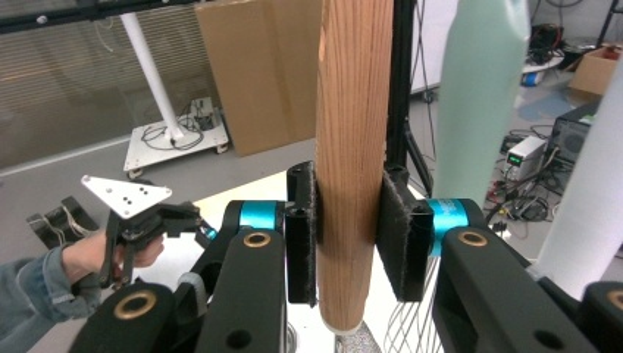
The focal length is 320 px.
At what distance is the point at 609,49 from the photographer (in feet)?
6.866

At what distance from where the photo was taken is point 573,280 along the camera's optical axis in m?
0.113

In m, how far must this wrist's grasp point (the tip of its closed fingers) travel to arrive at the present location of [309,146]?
1.969

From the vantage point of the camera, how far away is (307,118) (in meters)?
2.088

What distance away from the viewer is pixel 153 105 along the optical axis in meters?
2.465

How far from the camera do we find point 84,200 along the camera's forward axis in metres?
1.887

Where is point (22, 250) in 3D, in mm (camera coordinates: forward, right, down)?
(1595, -1453, 378)

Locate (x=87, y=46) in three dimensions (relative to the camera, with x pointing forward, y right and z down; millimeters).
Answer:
(2126, -1506, -867)

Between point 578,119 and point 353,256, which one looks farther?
point 578,119

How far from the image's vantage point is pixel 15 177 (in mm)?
2246

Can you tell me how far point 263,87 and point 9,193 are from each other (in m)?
1.811

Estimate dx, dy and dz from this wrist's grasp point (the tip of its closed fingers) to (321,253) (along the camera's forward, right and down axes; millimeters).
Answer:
(-13, -6, 18)

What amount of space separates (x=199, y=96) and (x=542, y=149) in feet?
7.303

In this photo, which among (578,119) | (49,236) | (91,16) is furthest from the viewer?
(49,236)

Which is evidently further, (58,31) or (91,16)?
(58,31)

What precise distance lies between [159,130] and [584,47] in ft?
10.841

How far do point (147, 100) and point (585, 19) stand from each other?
3491mm

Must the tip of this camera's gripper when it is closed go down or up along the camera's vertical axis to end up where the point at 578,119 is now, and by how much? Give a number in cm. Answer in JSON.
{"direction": "up", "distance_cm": 23.6}

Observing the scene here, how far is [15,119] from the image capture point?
218.1 cm

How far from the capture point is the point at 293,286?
0.263ft

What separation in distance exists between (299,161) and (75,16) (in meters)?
1.242

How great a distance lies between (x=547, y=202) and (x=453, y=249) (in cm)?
169.4

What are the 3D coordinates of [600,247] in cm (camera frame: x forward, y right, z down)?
(10.3, 9.4, 2.3)

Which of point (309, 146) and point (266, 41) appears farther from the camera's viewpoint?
point (309, 146)

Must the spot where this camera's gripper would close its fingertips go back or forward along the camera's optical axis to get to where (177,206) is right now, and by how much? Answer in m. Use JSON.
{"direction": "forward", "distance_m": 0.335}

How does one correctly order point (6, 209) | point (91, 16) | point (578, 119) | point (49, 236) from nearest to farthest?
point (91, 16) → point (578, 119) → point (49, 236) → point (6, 209)

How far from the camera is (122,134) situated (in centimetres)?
249.2
